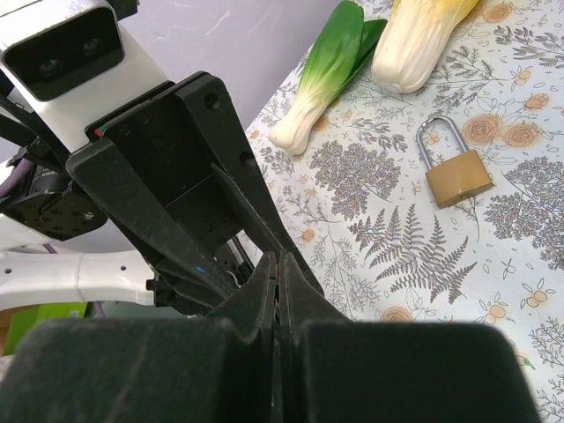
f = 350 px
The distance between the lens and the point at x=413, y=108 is 0.451 meters.
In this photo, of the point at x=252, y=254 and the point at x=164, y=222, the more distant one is the point at x=252, y=254.
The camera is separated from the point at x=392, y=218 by 0.418 meters.
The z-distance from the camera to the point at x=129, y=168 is 0.148 meters.
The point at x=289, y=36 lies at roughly 0.662 meters from the camera.
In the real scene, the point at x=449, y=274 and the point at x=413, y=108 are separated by 0.222 meters, point to point.
